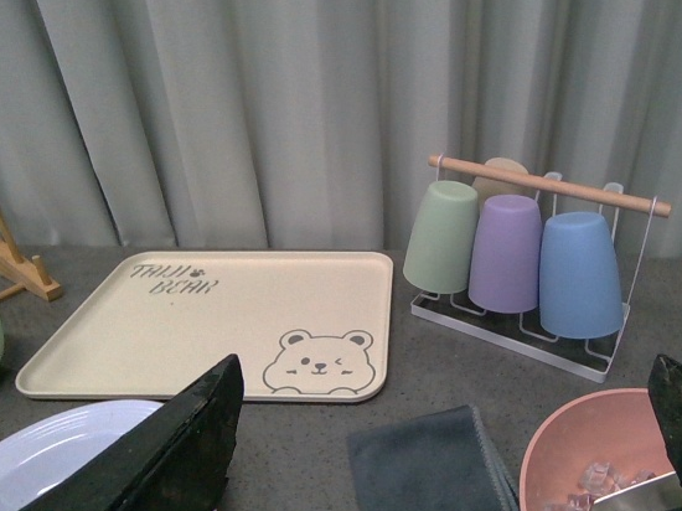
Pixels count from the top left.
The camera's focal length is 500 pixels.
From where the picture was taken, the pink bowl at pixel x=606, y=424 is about 14.1 inches away.
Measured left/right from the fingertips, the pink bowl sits 5.7 inches right.
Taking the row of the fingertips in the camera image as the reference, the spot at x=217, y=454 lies below it.
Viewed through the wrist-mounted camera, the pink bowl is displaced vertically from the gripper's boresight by 8.5 inches down.
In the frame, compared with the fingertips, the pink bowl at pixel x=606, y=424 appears lower.
